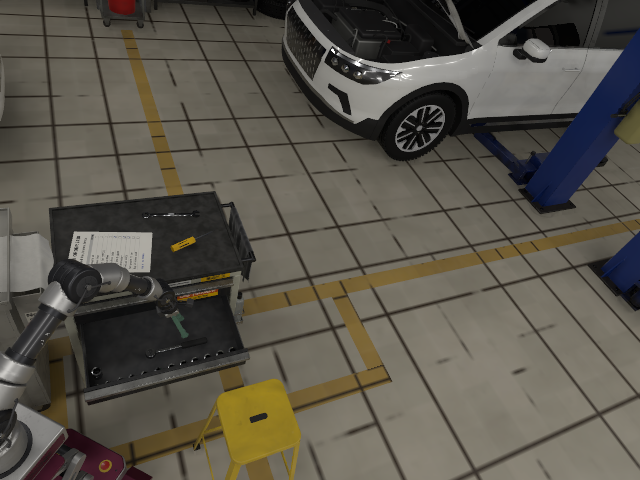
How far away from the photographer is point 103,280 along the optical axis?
1308mm

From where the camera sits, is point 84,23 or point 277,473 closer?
point 277,473

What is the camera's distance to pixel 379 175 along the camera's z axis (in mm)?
4062

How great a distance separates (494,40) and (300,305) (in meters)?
2.638

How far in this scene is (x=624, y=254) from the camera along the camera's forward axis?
364.7cm

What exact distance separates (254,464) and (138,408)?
2.099ft

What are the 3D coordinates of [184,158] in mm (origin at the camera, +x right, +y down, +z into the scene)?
(-1063, -639, 3641)

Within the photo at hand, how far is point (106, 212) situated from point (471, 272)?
2583 millimetres

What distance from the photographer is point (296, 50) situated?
4.080 meters

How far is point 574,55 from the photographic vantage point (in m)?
4.166

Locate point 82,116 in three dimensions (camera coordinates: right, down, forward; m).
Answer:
(-1.895, -0.986, 3.705)

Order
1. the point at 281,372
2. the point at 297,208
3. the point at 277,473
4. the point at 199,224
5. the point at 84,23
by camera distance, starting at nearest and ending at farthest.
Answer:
the point at 199,224 < the point at 277,473 < the point at 281,372 < the point at 297,208 < the point at 84,23

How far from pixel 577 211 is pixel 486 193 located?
930 millimetres

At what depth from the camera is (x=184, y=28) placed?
16.630ft

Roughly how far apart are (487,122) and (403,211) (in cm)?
136.3

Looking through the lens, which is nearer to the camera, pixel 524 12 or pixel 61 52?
pixel 524 12

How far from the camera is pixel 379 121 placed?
3812 millimetres

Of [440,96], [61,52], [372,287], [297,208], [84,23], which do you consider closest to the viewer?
[372,287]

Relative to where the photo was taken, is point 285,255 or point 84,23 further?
point 84,23

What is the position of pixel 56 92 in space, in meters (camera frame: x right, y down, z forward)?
(-2.177, -1.218, 3.835)

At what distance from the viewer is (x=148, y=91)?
4.133m

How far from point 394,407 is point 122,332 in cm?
152.9

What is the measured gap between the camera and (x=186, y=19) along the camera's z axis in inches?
205.56
